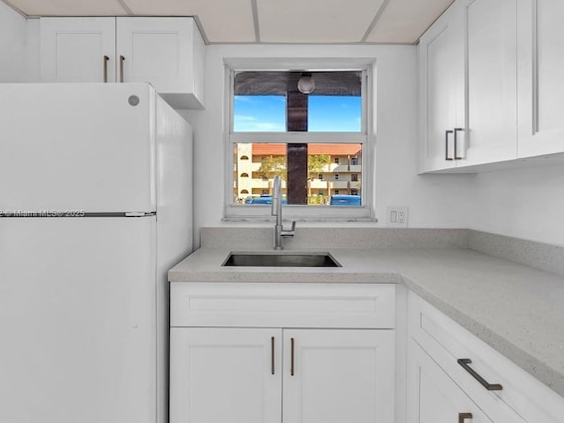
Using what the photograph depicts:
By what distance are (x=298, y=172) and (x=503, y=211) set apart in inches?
44.4

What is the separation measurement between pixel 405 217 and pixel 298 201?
64 cm

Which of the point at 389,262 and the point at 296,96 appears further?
the point at 296,96

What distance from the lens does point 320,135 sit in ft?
7.50

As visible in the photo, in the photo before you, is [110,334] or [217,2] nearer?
[110,334]

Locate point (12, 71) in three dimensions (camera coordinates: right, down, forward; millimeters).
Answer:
(-1329, -691, 1802)

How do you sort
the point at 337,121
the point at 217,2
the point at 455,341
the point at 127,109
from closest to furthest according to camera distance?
the point at 455,341 < the point at 127,109 < the point at 217,2 < the point at 337,121

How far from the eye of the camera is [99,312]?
1.35 metres

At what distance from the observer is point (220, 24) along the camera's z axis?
1.90m

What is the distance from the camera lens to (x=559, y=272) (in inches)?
57.3

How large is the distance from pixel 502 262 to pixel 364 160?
946 mm

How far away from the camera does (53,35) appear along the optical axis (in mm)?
1809

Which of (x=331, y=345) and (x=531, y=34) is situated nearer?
(x=531, y=34)

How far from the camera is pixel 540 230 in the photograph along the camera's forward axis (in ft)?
5.29

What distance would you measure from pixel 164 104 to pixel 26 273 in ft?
2.72

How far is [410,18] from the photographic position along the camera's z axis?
185cm

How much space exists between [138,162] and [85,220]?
288mm

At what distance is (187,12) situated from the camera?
1.78 m

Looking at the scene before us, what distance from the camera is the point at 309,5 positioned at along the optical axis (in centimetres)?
172

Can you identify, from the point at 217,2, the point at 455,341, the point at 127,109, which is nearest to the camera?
the point at 455,341

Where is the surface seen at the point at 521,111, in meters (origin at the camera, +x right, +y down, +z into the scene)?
(0.79, -0.33, 1.23)

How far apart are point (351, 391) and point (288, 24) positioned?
1.75m

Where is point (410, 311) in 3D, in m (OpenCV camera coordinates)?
(0.51, 0.39, 1.47)
